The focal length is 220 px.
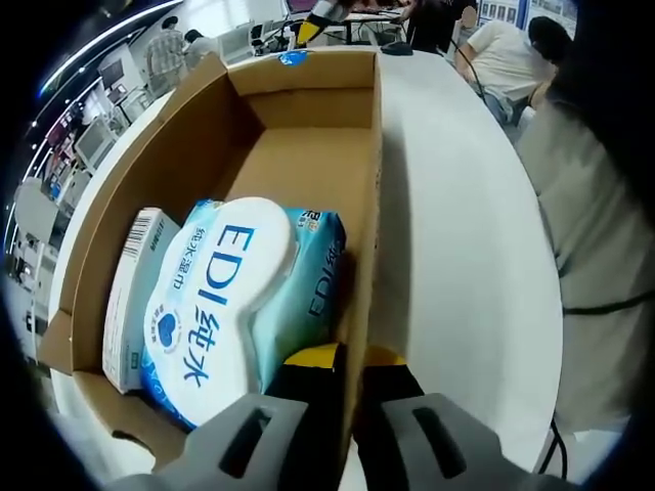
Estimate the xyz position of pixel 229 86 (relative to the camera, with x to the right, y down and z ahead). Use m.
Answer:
(-0.113, -0.168, 0.153)

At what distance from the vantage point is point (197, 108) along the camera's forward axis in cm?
12.7

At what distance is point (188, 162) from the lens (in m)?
0.138

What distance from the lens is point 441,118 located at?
0.716ft

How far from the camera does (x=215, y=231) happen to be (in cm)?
9.1

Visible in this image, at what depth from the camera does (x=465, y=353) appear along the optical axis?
0.112m

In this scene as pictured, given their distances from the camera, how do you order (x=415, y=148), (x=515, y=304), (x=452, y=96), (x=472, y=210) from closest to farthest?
(x=515, y=304)
(x=472, y=210)
(x=415, y=148)
(x=452, y=96)

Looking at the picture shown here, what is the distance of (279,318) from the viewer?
0.263 feet

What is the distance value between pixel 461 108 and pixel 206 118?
1.075ft

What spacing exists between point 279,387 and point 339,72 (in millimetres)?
224

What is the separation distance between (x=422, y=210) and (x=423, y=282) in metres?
0.059

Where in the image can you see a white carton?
[133,297]

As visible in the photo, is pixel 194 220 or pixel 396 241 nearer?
pixel 194 220

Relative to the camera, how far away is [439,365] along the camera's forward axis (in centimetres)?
11.1

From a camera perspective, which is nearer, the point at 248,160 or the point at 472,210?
the point at 472,210

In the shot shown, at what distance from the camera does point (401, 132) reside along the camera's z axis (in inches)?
7.98

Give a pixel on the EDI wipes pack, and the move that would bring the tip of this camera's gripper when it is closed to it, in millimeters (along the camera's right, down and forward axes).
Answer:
[230, 307], offset (-40, -28, -50)

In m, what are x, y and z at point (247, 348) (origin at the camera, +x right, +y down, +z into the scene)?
(-0.035, 0.037, 0.070)

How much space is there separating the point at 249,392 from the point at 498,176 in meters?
0.265
